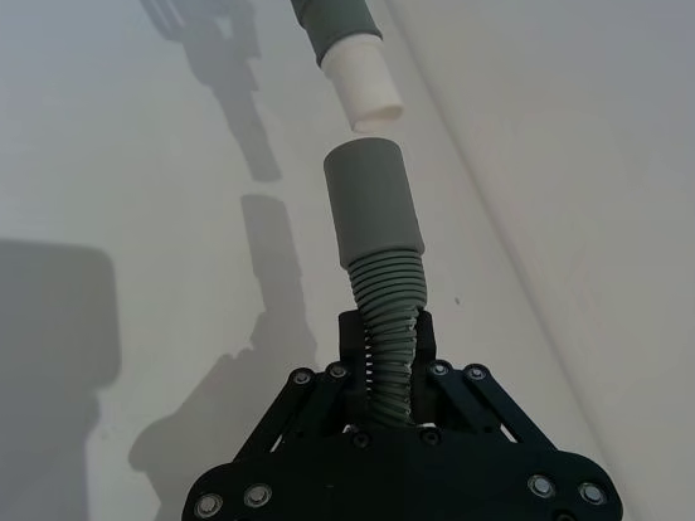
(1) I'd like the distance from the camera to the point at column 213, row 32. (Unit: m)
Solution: 0.325 m
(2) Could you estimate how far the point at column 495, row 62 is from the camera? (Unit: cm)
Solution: 68.5 cm
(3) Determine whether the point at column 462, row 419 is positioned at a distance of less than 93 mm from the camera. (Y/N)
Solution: N
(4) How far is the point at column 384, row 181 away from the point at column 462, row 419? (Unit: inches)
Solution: 3.3 in
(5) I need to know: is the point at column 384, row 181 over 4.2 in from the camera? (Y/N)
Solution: Y
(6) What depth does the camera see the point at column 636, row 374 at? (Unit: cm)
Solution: 56.7 cm
